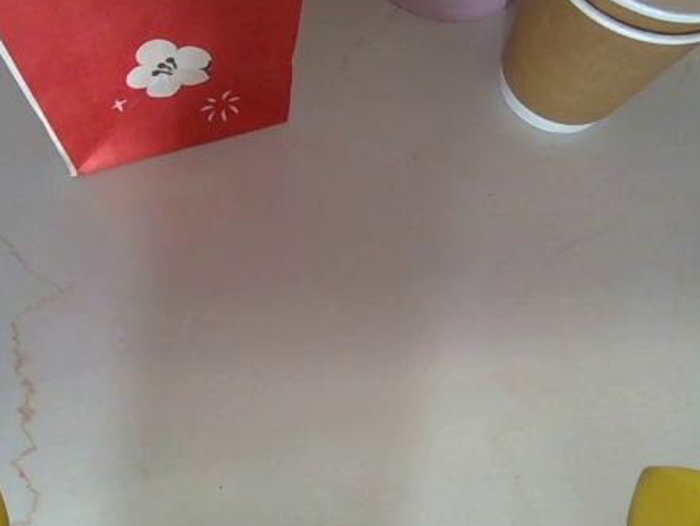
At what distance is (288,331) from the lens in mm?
283

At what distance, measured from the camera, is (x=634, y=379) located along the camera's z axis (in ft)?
0.973

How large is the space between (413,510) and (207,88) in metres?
0.202

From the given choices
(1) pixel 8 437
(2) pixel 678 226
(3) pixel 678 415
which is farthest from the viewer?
(2) pixel 678 226

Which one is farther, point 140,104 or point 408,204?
point 408,204

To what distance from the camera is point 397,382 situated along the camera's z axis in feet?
0.925

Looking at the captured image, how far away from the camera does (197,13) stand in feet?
0.733

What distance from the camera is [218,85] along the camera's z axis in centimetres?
26.9

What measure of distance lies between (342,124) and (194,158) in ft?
0.251

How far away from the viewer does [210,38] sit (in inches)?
9.42

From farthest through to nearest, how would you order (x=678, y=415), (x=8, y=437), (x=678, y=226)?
(x=678, y=226) → (x=678, y=415) → (x=8, y=437)

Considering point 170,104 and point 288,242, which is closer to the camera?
point 170,104

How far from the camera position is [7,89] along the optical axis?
30.3cm

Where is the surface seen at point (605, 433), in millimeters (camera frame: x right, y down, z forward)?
(114, 76, 287)

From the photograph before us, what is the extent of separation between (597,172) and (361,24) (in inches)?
5.79

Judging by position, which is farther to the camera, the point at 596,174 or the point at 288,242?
the point at 596,174

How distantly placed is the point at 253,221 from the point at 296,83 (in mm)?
80

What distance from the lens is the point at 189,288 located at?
0.928 feet

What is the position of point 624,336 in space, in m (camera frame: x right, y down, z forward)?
(0.129, 0.035, 0.303)

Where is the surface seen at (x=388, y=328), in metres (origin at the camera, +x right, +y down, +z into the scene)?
(0.017, 0.030, 0.289)

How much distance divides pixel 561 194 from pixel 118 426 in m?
0.239

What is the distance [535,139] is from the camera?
33.1 centimetres

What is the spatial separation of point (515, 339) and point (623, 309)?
0.057m
